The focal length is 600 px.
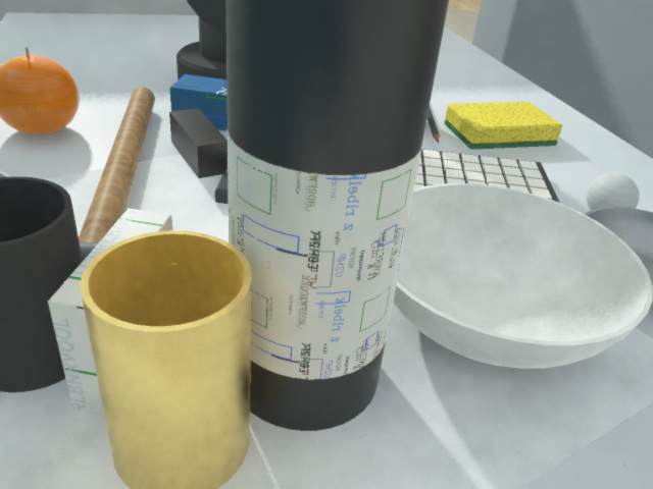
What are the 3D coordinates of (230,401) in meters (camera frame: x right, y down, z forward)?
(-0.043, 0.070, 0.264)

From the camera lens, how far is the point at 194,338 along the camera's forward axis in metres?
0.23

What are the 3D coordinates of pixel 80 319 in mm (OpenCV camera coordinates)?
(-116, 35, 282)

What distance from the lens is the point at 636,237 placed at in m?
0.50

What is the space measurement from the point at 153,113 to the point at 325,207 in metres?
0.47

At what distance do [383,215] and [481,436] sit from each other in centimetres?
15.1

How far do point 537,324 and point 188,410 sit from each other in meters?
0.25

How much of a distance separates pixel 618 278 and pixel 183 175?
1.204 ft

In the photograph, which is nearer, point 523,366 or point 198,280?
point 198,280

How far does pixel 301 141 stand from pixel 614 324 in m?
0.25

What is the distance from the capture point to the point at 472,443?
324 millimetres

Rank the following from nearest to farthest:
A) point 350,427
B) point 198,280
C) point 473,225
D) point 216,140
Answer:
point 198,280 → point 350,427 → point 473,225 → point 216,140

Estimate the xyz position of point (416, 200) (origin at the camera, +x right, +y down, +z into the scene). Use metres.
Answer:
(0.067, -0.033, 0.441)

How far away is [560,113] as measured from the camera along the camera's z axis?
2.500 feet

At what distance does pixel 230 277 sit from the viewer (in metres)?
0.28

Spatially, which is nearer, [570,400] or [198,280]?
[198,280]

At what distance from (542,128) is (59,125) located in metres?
0.50

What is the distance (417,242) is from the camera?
0.44m

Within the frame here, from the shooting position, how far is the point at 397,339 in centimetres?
38.7

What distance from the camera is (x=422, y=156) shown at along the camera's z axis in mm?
589

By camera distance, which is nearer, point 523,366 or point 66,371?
point 66,371

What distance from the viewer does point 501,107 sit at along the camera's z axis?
0.69 metres

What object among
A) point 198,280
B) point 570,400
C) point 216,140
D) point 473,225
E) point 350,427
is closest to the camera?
point 198,280
